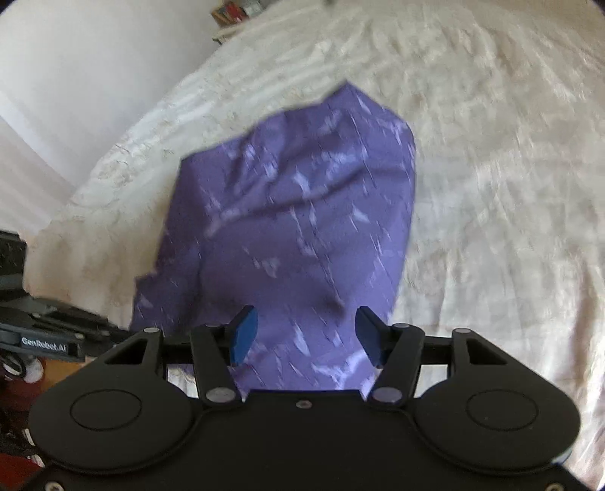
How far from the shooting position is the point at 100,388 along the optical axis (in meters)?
0.049

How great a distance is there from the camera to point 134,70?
0.987m

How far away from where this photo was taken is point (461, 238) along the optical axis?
228 millimetres

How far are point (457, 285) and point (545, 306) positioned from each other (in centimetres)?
8.5

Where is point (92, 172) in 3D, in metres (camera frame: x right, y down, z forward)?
(-0.523, -0.201, 0.517)

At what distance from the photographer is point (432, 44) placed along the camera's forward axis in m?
0.402

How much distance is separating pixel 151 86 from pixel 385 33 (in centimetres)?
124.8

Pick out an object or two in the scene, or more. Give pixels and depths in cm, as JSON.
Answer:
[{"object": "white textured bedspread", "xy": [491, 188], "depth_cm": 23.6}]

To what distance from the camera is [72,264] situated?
1.253ft

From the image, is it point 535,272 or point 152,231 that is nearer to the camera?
point 535,272

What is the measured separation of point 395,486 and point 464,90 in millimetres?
451

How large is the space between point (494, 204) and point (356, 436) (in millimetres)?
267

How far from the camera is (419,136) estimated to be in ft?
0.970

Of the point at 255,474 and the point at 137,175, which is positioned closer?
the point at 255,474

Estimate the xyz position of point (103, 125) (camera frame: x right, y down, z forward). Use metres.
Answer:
(-0.959, -0.607, 0.965)

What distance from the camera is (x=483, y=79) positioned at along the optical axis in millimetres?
314

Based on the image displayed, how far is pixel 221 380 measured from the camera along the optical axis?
0.063 m

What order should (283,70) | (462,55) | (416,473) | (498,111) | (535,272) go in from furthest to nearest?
(283,70) → (462,55) → (498,111) → (535,272) → (416,473)
